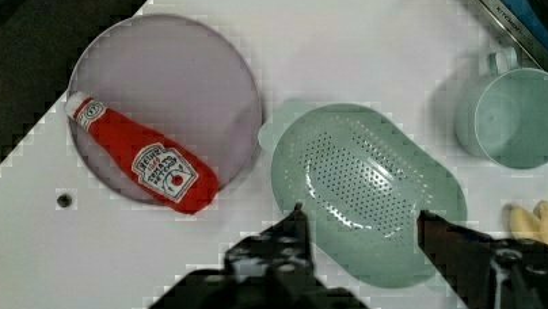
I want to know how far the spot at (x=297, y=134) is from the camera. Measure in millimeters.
513 mm
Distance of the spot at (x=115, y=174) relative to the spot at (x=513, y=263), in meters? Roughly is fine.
0.51 m
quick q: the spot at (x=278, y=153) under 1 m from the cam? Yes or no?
yes
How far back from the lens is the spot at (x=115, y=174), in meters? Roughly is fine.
0.55 m
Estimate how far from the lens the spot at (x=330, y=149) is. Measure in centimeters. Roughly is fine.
51 cm
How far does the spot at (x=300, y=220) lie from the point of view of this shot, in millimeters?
148 mm
